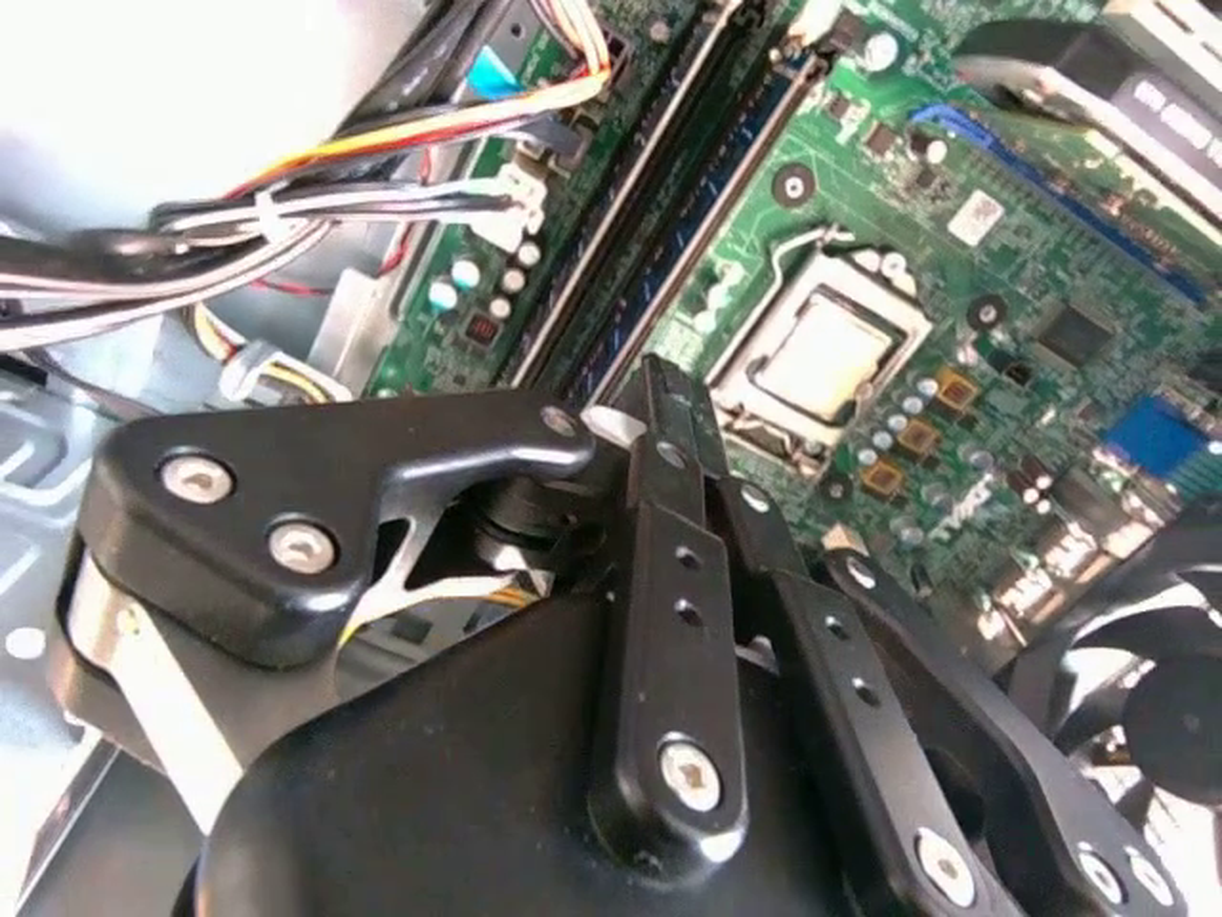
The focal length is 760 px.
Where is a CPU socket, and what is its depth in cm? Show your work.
Location: (825, 344)
Edges: (744, 444), (878, 278)
Size in the image = √((878 − 744)² + (444 − 278)²) = 213 px
Physical size ≈ 6.7 cm
Depth = focal length × physical size ÷ size in the image = 760 × 6.7 ÷ 213 = 23.9 cm
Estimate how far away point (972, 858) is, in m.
0.069
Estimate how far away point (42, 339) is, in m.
0.152
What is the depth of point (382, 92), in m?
0.151
